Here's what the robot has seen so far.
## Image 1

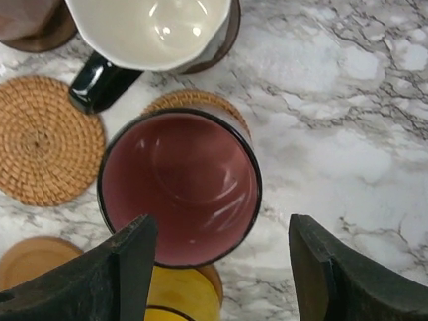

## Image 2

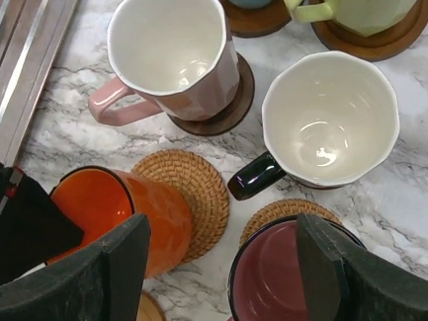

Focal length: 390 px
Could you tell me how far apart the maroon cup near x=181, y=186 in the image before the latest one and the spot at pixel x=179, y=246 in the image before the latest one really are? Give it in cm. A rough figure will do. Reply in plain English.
A string stretched from the maroon cup near x=181, y=186 in the image before the latest one to the spot at pixel x=179, y=246 in the image before the latest one would measure 9cm.
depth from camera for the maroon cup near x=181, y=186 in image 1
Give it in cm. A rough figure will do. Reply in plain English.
The z-distance from the camera to the maroon cup near x=181, y=186 in image 1 is 32cm.
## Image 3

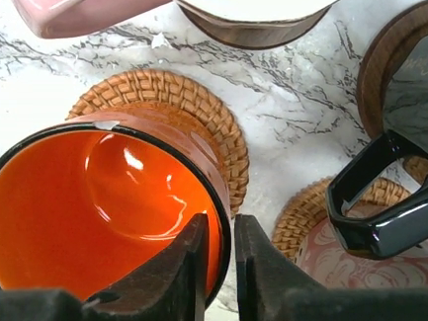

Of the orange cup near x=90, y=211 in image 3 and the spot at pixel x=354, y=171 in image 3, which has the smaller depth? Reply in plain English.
Of the spot at pixel x=354, y=171 in image 3 and the orange cup near x=90, y=211 in image 3, the one nearer the lens is the spot at pixel x=354, y=171 in image 3.
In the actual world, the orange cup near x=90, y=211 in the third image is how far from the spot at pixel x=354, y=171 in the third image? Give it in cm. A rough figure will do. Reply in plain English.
The distance separating the orange cup near x=90, y=211 in the third image and the spot at pixel x=354, y=171 in the third image is roughly 13cm.
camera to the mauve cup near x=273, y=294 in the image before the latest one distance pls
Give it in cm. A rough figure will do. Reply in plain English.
The mauve cup near x=273, y=294 in the image before the latest one lies at roughly 32cm from the camera.
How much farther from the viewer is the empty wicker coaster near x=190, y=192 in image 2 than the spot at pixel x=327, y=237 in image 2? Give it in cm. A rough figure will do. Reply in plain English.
The extra depth of the empty wicker coaster near x=190, y=192 in image 2 over the spot at pixel x=327, y=237 in image 2 is 25cm.
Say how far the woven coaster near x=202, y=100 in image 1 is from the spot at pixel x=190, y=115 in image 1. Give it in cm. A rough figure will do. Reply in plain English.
The distance separating the woven coaster near x=202, y=100 in image 1 and the spot at pixel x=190, y=115 in image 1 is roughly 12cm.
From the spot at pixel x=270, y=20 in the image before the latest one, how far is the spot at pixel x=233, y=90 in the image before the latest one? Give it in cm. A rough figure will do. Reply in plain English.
The estimated distance from the spot at pixel x=233, y=90 in the image before the latest one to the spot at pixel x=270, y=20 in the image before the latest one is 9cm.
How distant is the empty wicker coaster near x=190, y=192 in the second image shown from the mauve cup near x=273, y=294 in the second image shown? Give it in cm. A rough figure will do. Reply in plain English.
Measured point to point, the mauve cup near x=273, y=294 in the second image shown and the empty wicker coaster near x=190, y=192 in the second image shown are 12cm apart.
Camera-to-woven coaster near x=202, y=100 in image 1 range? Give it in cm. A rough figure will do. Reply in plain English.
From the lens, the woven coaster near x=202, y=100 in image 1 is about 31cm away.
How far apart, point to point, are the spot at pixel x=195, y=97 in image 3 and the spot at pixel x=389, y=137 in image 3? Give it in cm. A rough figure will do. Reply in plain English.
In the real scene, the spot at pixel x=195, y=97 in image 3 and the spot at pixel x=389, y=137 in image 3 are separated by 10cm, point to point.
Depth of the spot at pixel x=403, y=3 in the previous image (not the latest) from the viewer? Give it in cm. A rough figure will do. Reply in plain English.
In camera coordinates, the spot at pixel x=403, y=3 in the previous image (not the latest) has a depth of 27cm.
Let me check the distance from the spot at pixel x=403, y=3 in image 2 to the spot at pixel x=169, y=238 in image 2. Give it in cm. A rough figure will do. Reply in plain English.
The Euclidean distance from the spot at pixel x=403, y=3 in image 2 to the spot at pixel x=169, y=238 in image 2 measures 24cm.
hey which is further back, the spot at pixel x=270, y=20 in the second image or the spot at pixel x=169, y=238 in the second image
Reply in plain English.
Of the spot at pixel x=270, y=20 in the second image and the spot at pixel x=169, y=238 in the second image, the one farther from the camera is the spot at pixel x=270, y=20 in the second image.
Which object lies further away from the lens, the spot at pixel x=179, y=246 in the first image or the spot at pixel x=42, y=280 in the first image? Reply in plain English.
Of the spot at pixel x=179, y=246 in the first image and the spot at pixel x=42, y=280 in the first image, the camera is farther from the spot at pixel x=179, y=246 in the first image.
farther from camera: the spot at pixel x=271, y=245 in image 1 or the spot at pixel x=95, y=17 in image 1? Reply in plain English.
In terms of distance to the camera, between the spot at pixel x=271, y=245 in image 1 and the spot at pixel x=95, y=17 in image 1 the larger belongs to the spot at pixel x=271, y=245 in image 1.
